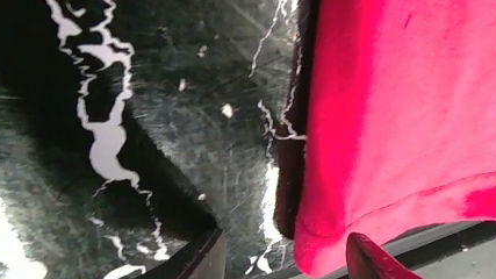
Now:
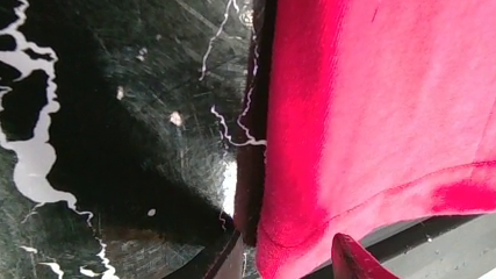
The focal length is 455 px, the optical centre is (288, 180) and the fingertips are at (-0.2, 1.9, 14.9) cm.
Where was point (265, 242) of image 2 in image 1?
[302, 233]
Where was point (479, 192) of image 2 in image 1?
out of view
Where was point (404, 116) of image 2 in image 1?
[437, 119]
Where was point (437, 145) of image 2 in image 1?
[470, 150]
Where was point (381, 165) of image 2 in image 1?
[415, 166]
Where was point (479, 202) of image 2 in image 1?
out of view
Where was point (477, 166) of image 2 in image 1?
out of view
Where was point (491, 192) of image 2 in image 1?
out of view
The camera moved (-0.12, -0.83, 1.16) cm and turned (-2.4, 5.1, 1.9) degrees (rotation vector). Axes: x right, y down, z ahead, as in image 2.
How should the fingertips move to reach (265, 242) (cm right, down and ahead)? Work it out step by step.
Same point in image 1: (302, 233)
Lens distortion: small
With the camera's turn undone = (302, 233) rotated by (2.4, -5.1, -1.9) degrees = (263, 214)
Parallax in y = 214 - 242 = -28 px
Pixels from centre = 214 - 180 = 34 px
Depth = (focal length · move down - pixels from centre · move ahead) / parallax = (455 · (-0.83) - 34 · 1.16) / (-28) = (-377.65 - 39.44) / (-28) = -417.09 / (-28) = 14.9 cm
Right of the camera = (x - centre x) · depth / focal length = (265 - 288) · 14.9 / 455 = -0.8 cm
Down from the camera = (y - centre y) · depth / focal length = (242 - 180) · 14.9 / 455 = 2.0 cm
Offset = (right, down, depth) - fingertips = (-0.8, 2.0, 14.9) - (-0.2, 1.9, 14.9) = (-0.6, 0.1, 0.0) cm
Between the fingers? yes
